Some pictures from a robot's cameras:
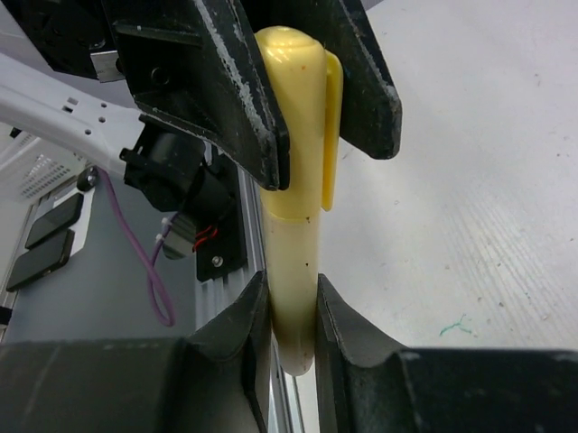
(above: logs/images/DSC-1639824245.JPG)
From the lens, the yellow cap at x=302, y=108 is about 6.7 cm away.
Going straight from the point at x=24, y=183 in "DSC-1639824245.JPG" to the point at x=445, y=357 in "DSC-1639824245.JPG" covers 94.9 cm.
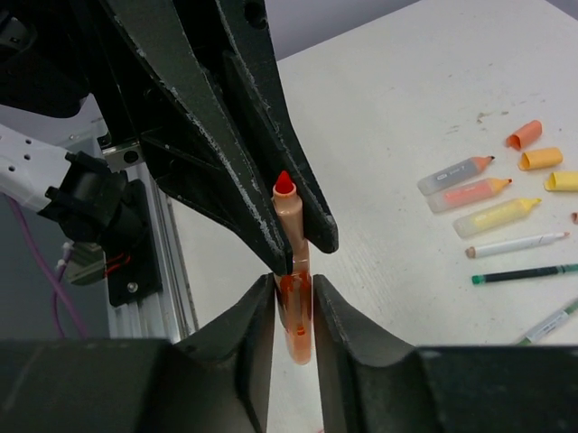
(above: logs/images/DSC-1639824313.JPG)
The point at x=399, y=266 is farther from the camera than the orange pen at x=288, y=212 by 31.3 cm.
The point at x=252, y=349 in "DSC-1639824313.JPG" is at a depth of 7.3 cm.
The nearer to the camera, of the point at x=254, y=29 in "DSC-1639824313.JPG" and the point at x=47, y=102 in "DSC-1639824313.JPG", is the point at x=254, y=29 in "DSC-1639824313.JPG".
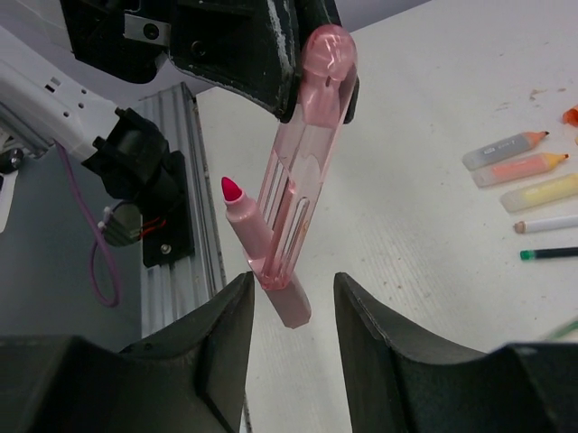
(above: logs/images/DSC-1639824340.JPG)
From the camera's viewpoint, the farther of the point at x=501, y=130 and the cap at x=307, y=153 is the point at x=501, y=130.
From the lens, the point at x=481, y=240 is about 38.2 cm away.
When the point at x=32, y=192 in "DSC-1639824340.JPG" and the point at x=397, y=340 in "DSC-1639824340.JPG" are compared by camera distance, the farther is the point at x=32, y=192 in "DSC-1639824340.JPG".
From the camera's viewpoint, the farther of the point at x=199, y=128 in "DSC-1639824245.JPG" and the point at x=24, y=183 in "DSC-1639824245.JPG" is the point at x=24, y=183 in "DSC-1639824245.JPG".
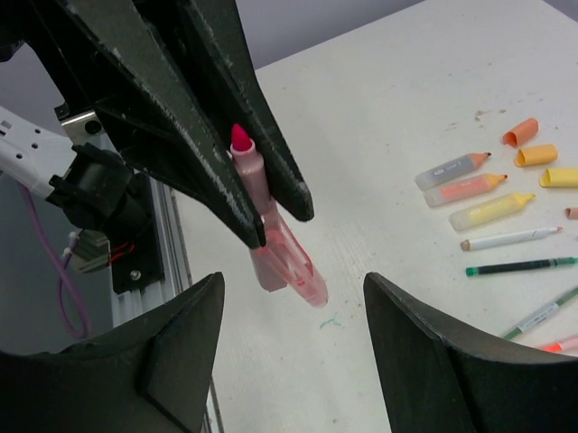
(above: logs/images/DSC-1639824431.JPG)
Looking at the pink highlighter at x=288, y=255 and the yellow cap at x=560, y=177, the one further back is the yellow cap.
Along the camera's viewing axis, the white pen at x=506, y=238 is 40.7 cm out.
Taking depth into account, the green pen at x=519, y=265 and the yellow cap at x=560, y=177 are 12.7 cm apart.
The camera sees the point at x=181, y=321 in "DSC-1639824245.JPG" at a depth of 42.9 cm.
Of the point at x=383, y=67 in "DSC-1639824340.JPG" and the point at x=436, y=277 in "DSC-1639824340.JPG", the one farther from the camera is the point at x=383, y=67 in "DSC-1639824340.JPG".
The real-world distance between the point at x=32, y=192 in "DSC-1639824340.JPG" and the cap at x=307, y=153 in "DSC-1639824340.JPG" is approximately 69.9 cm.
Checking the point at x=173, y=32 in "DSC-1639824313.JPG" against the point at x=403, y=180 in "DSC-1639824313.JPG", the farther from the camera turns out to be the point at x=403, y=180 in "DSC-1639824313.JPG".
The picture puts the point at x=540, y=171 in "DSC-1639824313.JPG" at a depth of 44.1 cm.
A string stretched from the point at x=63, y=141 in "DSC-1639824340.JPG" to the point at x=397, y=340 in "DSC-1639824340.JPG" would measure 41.8 cm.
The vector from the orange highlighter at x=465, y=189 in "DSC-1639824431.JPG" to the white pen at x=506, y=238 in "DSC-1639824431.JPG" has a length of 7.7 cm.
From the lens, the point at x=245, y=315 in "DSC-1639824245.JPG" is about 9.3 cm away.
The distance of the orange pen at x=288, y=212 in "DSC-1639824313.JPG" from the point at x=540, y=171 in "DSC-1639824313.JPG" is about 45.9 cm.
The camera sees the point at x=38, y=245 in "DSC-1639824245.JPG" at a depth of 68.5 cm.
